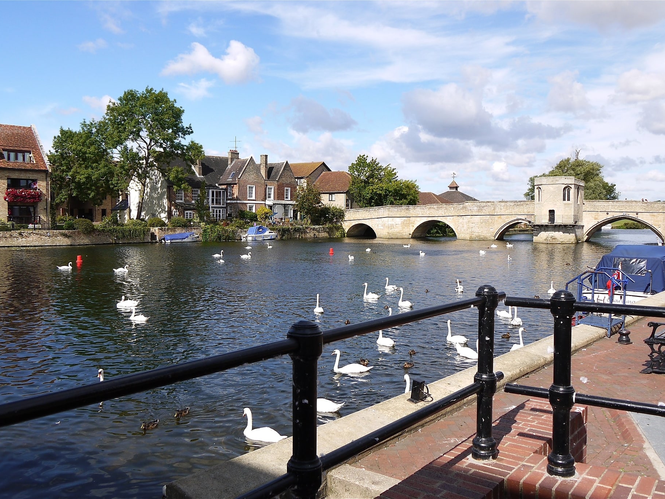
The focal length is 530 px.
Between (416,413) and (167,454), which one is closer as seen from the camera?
(416,413)

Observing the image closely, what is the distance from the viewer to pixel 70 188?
201 ft

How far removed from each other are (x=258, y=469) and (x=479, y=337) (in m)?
2.38

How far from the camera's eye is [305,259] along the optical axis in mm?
42418

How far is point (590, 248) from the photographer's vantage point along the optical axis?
178ft

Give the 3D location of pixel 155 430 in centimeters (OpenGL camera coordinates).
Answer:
(-319, -326, -963)

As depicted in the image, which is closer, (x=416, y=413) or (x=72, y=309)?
(x=416, y=413)

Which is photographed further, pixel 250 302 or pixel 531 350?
pixel 250 302

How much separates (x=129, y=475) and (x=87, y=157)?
181 ft

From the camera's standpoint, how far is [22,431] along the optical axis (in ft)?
31.9

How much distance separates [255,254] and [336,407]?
36.7 meters

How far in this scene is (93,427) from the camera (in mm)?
9857

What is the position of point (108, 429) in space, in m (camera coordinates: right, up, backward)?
(-4.08, -3.28, -9.75)

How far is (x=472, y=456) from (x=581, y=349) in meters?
6.89

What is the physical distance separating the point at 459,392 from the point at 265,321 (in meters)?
15.9

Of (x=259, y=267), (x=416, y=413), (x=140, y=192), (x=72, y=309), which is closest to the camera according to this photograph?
(x=416, y=413)

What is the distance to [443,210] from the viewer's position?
72564mm

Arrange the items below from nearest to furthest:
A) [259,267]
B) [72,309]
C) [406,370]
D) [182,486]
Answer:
[182,486] < [406,370] < [72,309] < [259,267]

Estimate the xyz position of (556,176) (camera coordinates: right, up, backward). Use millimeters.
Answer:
(28574, 9352, -67274)

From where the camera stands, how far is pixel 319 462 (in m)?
2.22

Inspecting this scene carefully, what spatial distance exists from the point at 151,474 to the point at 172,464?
365mm

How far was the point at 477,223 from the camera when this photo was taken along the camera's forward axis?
69.9m

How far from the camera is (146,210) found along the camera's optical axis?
68.0 meters
